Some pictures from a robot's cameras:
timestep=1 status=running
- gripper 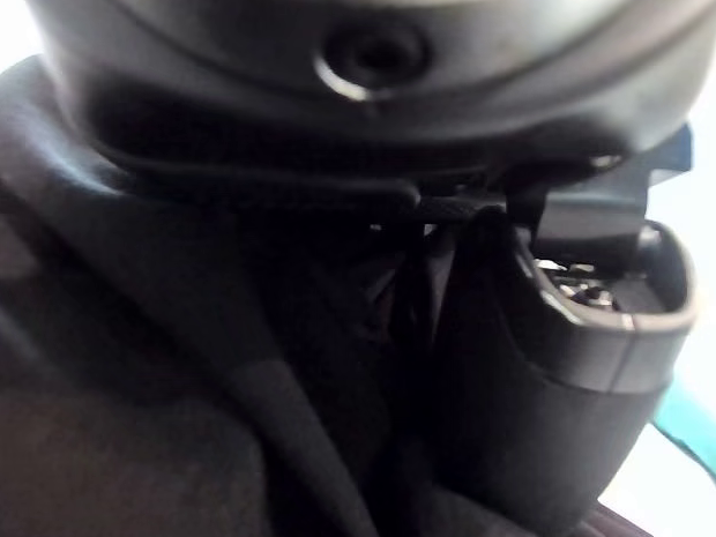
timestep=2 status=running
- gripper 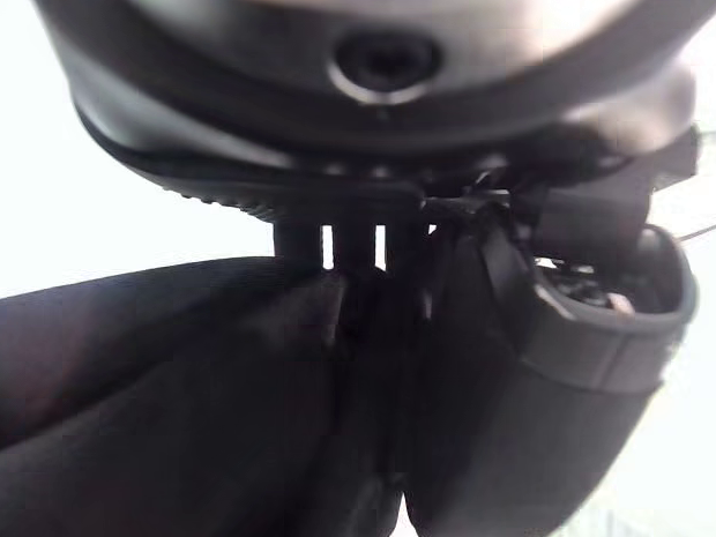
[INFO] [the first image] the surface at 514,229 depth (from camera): 1.8 inches
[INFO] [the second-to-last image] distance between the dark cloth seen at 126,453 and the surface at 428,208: 2.4 inches
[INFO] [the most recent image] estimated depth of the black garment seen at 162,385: 2.4 inches
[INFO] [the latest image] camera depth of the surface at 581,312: 1.6 inches
